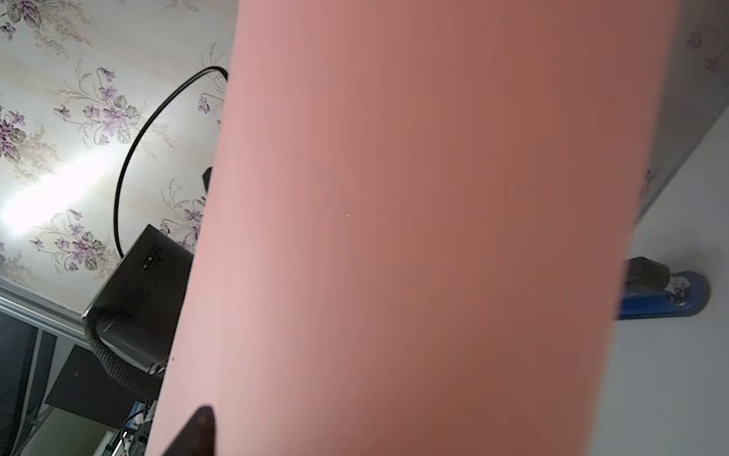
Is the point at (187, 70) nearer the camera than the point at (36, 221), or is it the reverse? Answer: The point at (187, 70).
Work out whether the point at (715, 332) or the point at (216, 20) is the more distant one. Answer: The point at (216, 20).
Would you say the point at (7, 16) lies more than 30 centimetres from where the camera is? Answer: Yes.
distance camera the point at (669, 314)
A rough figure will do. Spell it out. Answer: Forty-eight centimetres.
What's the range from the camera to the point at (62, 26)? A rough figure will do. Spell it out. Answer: Fifty-six centimetres.
